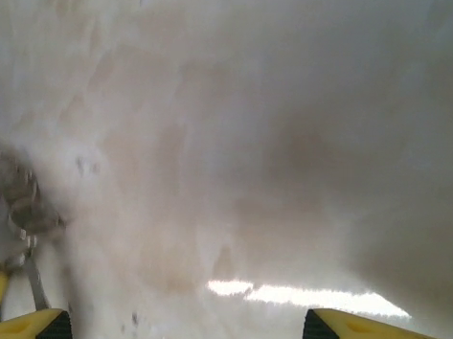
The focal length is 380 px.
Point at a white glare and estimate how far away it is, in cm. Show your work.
Position in the image: (299, 293)
Opposite edges: (207, 286), (396, 306)
Size in the image = sqrt((396 - 207)**2 + (306 - 286)**2) = 190 px
Real size ~ 6.2 cm
Distance = focal length * real size / size in the image = 380 * 6.2 / 190 = 12.4 cm
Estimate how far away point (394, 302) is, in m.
0.10
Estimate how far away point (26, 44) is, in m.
0.17
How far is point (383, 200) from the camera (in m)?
0.10
